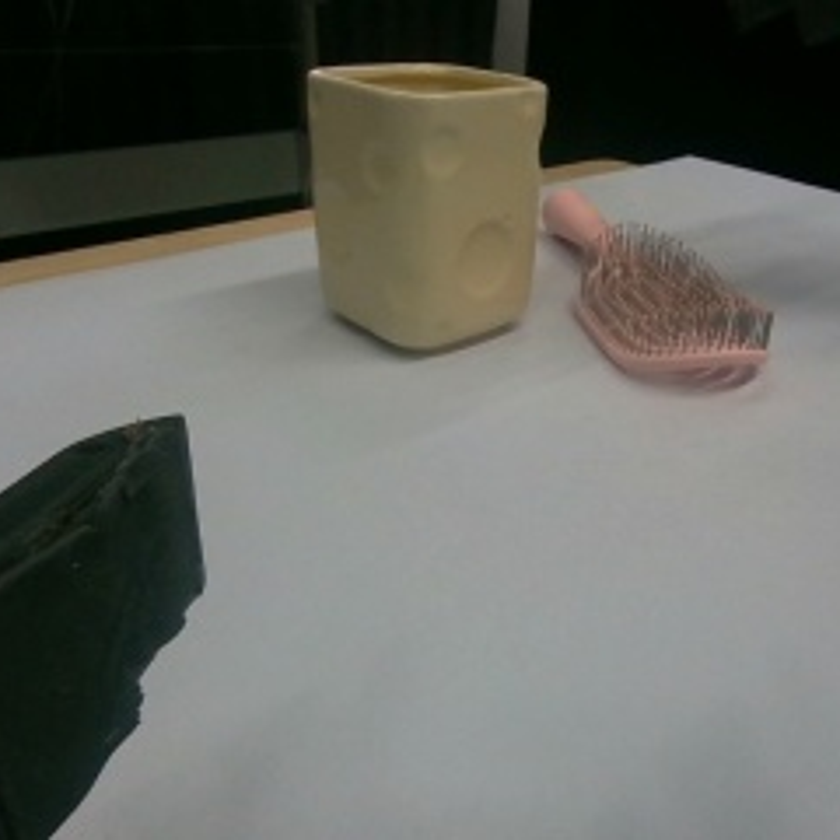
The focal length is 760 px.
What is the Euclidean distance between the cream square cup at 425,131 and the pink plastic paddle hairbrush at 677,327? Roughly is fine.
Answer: 6 inches.
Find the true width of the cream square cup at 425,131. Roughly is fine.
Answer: 4 inches.
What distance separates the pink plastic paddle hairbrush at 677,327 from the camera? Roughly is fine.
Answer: 14 inches.
